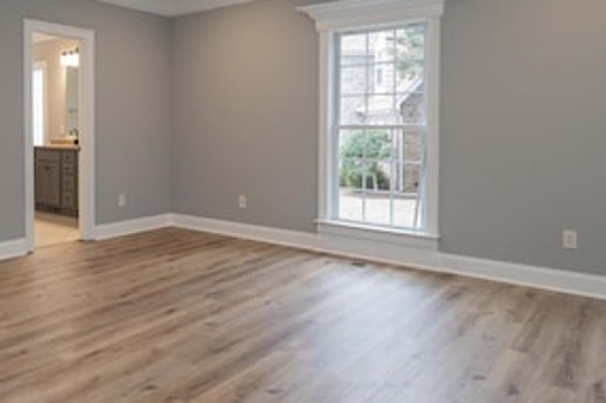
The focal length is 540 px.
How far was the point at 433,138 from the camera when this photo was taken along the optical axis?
4.82 metres

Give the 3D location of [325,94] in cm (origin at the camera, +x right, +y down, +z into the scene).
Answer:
(16, -105, 524)

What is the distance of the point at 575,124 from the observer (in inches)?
171

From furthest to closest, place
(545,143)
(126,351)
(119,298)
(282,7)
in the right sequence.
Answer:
1. (282,7)
2. (545,143)
3. (119,298)
4. (126,351)

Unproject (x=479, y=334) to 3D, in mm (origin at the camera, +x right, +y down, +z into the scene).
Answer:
(943, 725, 3510)

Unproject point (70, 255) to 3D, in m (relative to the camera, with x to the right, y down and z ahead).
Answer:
(-2.17, 0.50, 4.74)

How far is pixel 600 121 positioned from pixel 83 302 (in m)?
3.80

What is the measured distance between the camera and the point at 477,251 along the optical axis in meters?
4.78

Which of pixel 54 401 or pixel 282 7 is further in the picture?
pixel 282 7

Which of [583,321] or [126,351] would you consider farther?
[583,321]

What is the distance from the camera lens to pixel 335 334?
132 inches

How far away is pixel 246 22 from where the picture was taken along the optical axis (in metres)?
5.59

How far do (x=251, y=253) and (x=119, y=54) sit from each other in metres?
2.56

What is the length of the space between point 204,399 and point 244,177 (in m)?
3.55

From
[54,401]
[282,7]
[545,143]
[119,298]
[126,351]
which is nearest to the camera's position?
[54,401]

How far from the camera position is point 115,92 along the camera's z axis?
548 cm

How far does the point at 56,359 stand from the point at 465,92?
12.0ft

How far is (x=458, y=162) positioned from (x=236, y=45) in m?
2.54

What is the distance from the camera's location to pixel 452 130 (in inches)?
187

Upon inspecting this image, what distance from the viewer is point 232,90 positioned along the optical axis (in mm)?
5767

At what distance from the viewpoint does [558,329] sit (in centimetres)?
368

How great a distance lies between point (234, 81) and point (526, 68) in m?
2.74
